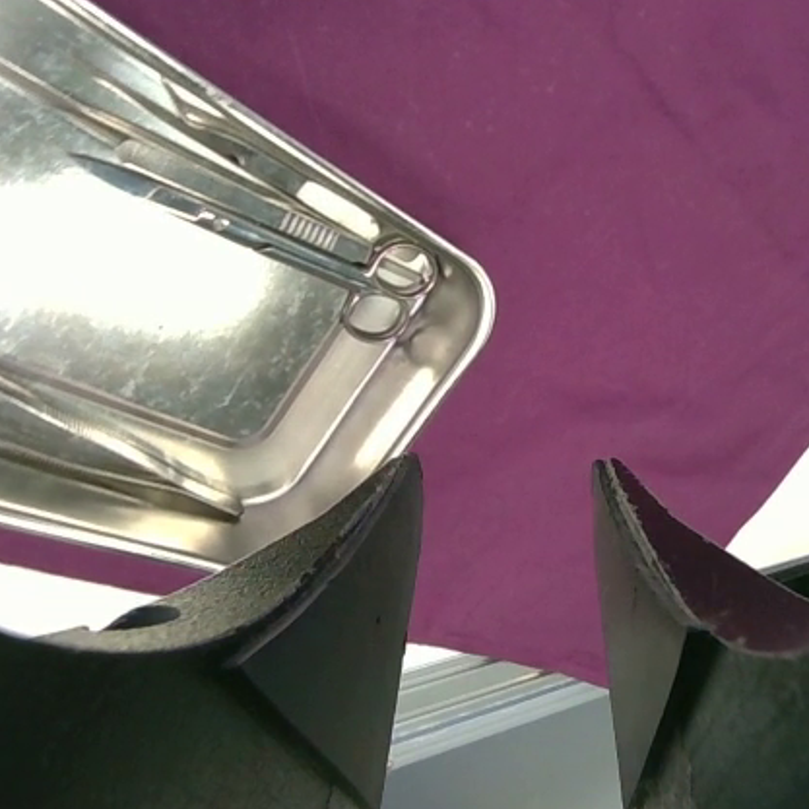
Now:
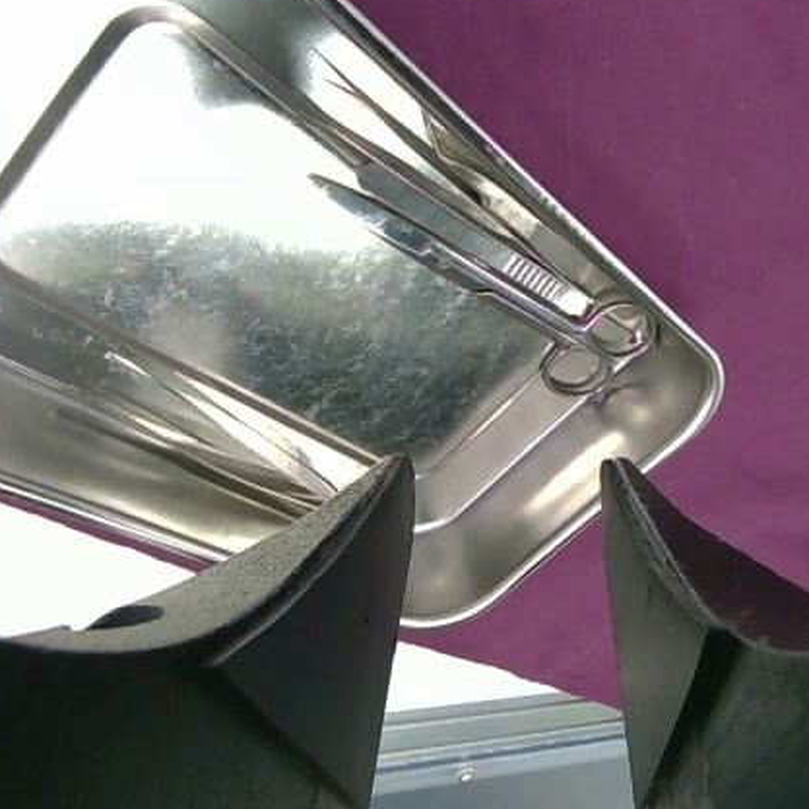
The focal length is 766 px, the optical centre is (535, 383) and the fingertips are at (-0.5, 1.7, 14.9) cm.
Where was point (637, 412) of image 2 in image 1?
[438, 346]
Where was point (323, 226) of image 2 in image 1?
[95, 204]
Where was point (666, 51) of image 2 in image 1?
[375, 12]
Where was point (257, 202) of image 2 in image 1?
[24, 188]
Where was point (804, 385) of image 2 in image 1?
[593, 305]
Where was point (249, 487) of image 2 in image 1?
[88, 473]
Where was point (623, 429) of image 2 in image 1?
[430, 364]
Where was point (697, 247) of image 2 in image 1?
[456, 186]
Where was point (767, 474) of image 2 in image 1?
[587, 397]
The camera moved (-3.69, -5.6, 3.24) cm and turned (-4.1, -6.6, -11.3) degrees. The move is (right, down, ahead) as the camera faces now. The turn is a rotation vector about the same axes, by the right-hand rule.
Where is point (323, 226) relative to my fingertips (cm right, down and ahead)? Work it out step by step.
Same point in image 1: (95, 204)
Lens distortion: small
Corrected for the turn = (95, 204) rotated by (4.1, 6.6, 11.3) degrees = (243, 84)
Parallax in y = 84 - 226 = -142 px
Pixels from centre = 84 - 383 = -299 px
Depth = (focal length × move down - pixels from centre × move ahead) / parallax = (766 × (-5.6) - (-299) × 3.24) / (-142) = (-4289.6 - (-968.76)) / (-142) = -3320.84 / (-142) = 23.4 cm
Right of the camera = (x - centre x) × depth / focal length = (323 - 535) × 23.4 / 766 = -6.5 cm
Down from the camera = (y - centre y) × depth / focal length = (226 - 383) × 23.4 / 766 = -4.8 cm
From the fingertips = (right, down, depth) - fingertips = (-6.5, -4.8, 23.4) - (-0.5, 1.7, 14.9) = (-6.0, -6.5, 8.5) cm
Between the fingers? no
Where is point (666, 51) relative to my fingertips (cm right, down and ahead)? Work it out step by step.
Same point in image 1: (375, 12)
Lens distortion: small
Corrected for the turn = (375, 12) rotated by (4.1, 6.6, 11.3) degrees = (543, -69)
Parallax in x = 543 - 666 = -123 px
Pixels from centre = 543 - 535 = 8 px
Depth = (focal length × move right - pixels from centre × move ahead) / parallax = (766 × (-3.69) - 8 × 3.24) / (-123) = (-2826.54 - 25.92) / (-123) = -2852.46 / (-123) = 23.2 cm
Right of the camera = (x - centre x) × depth / focal length = (666 - 535) × 23.2 / 766 = 4.0 cm
Down from the camera = (y - centre y) × depth / focal length = (51 - 383) × 23.2 / 766 = -10.1 cm
From the fingertips = (right, down, depth) - fingertips = (4.0, -10.1, 23.2) - (-0.5, 1.7, 14.9) = (4.5, -11.8, 8.3) cm
Between the fingers? no
